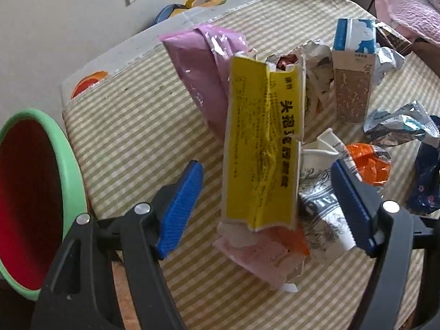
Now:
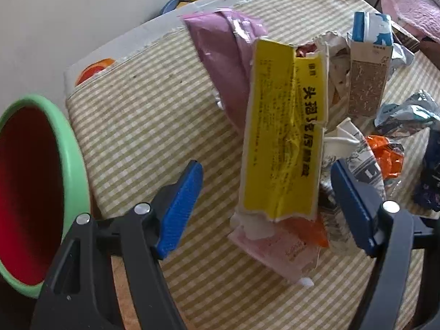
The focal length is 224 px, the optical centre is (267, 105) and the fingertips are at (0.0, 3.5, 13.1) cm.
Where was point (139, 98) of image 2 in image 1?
[131, 110]
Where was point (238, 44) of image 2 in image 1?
[216, 60]
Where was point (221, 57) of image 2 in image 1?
[200, 74]
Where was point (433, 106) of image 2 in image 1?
[425, 117]
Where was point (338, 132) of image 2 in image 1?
[319, 143]
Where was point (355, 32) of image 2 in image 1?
[336, 40]
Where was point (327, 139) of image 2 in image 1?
[305, 151]
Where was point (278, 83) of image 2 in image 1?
[252, 100]
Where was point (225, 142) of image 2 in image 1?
[213, 152]
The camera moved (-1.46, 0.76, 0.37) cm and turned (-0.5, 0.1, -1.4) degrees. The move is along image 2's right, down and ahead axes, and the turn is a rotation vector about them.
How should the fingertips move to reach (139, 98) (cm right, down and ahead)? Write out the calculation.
In image 1: (131, 110)
Lens distortion: too large to triangulate
Depth: about 21.7 cm
Right of the camera: about -14.1 cm
Down from the camera: about -0.8 cm
From the fingertips = (right, down, depth) - fingertips = (-14.1, -0.8, 21.7) - (0.0, 3.5, 13.1) = (-14.1, -4.3, 8.6) cm
Between the fingers? no
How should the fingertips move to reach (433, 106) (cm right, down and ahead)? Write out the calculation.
In image 1: (425, 117)
Lens distortion: too large to triangulate
Depth: about 20.6 cm
Right of the camera: about 19.2 cm
Down from the camera: about 0.1 cm
From the fingertips = (right, down, depth) - fingertips = (19.2, 0.1, 20.6) - (0.0, 3.5, 13.1) = (19.2, -3.4, 7.5) cm
Between the fingers? no
